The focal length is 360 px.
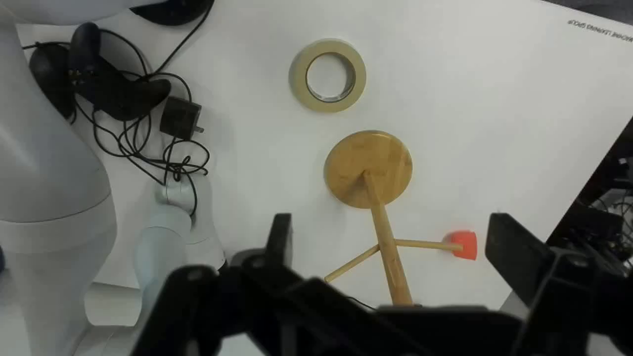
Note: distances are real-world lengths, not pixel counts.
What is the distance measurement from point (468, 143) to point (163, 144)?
1.820 feet

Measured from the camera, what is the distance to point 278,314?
0.098 m

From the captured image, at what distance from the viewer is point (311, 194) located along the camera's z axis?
0.720 metres

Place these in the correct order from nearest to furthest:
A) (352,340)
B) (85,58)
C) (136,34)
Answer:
(352,340) < (85,58) < (136,34)

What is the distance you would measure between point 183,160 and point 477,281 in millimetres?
687

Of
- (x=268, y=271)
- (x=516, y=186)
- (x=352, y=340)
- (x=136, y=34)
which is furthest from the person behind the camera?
(x=516, y=186)

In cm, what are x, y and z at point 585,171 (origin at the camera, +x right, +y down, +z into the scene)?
(50.0, -1.3, 67.7)

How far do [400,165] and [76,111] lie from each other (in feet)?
1.889

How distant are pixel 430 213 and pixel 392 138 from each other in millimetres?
192

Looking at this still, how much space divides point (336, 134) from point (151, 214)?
34.3 cm

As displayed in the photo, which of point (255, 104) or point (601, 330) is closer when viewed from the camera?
point (601, 330)

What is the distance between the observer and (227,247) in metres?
0.791

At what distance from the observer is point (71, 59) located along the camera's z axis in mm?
534

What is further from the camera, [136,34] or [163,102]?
[163,102]

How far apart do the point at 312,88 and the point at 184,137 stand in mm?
230

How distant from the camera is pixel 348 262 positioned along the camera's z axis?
0.793 meters

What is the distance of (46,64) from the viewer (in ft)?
1.840

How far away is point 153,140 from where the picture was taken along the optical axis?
2.174 feet

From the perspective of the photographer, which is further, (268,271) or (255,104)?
(255,104)

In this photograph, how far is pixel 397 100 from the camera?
622mm

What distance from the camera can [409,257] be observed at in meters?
0.794

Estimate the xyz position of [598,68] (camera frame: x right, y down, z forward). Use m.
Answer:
(0.457, -0.179, 0.591)

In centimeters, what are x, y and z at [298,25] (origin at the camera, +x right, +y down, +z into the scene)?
(-3.0, -24.0, 57.0)
